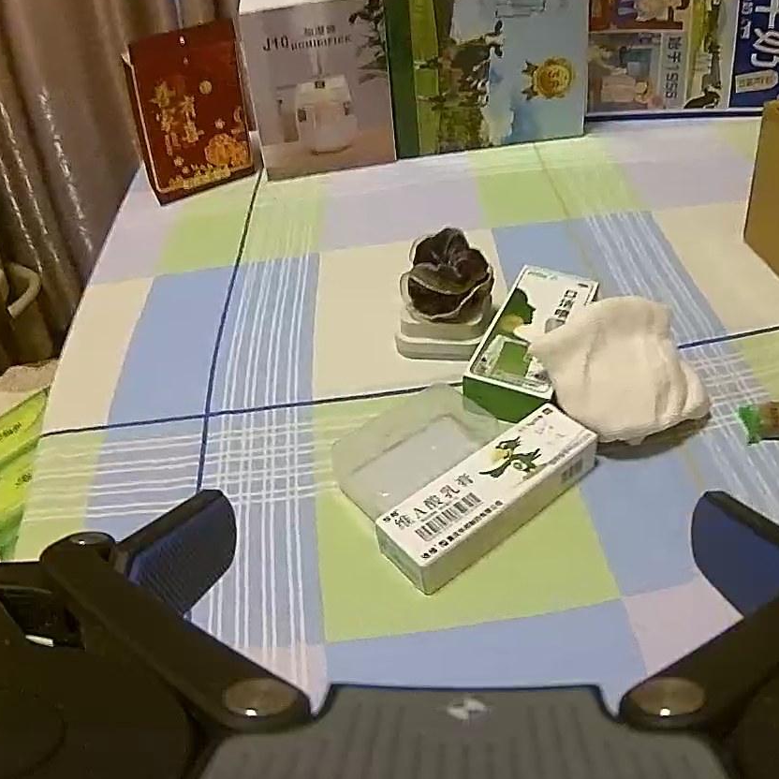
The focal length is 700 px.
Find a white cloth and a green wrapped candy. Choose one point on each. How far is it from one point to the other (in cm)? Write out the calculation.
White cloth: pixel (620, 371), depth: about 38.3 cm
Green wrapped candy: pixel (771, 422), depth: about 39.1 cm
Gap in the image plane: about 10.4 cm
Depth gap = 39.1 - 38.3 = 0.8 cm
Distance = sqrt(gap in the image plane^2 + depth gap^2) = sqrt(10.4^2 + 0.8^2) = 10.4 cm
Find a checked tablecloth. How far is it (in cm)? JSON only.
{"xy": [269, 315], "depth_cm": 50.9}
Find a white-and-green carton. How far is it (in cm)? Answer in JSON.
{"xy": [489, 516], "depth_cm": 33.6}
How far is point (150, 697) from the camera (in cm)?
5.6
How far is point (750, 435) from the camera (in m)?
0.397
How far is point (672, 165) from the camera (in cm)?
66.4
